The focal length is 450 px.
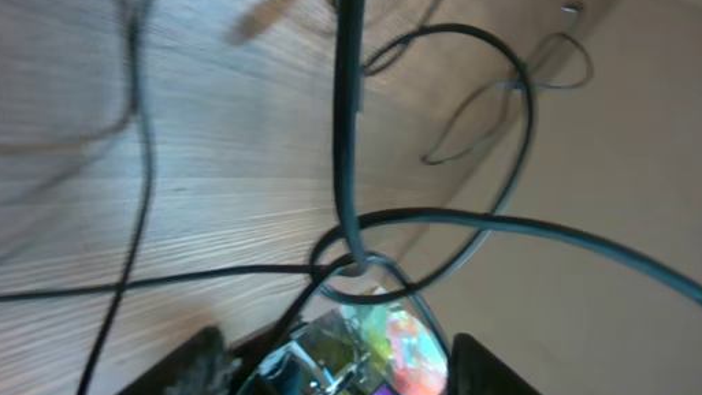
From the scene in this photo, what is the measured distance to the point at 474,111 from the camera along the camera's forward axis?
1.862ft

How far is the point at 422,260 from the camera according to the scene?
3.153 feet

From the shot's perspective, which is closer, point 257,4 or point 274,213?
point 257,4

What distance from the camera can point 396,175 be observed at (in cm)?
51.3

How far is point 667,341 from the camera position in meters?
0.76

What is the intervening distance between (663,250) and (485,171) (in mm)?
326

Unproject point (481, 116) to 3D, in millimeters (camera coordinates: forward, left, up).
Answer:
(616, -179, 112)

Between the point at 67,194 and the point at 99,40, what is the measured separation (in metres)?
0.07

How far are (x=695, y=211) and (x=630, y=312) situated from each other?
20.2 cm

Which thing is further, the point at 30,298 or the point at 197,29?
the point at 30,298

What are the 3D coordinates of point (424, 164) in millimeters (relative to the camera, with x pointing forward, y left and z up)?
(572, -94, 42)

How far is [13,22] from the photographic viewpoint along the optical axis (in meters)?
0.12

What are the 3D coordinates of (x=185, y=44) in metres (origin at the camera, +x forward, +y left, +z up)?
(0.174, 0.066, 0.061)

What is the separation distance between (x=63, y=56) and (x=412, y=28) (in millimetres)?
219

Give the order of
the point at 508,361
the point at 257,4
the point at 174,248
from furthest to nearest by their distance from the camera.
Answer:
the point at 508,361
the point at 174,248
the point at 257,4

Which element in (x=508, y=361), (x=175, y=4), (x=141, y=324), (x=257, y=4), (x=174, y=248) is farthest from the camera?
(x=508, y=361)

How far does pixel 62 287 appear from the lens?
0.716 ft

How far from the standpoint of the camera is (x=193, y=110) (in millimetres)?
202

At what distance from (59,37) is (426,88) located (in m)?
0.30

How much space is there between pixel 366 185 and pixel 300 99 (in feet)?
0.68

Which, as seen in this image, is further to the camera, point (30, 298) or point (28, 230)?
point (30, 298)

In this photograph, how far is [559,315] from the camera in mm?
837

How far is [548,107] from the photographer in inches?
32.39
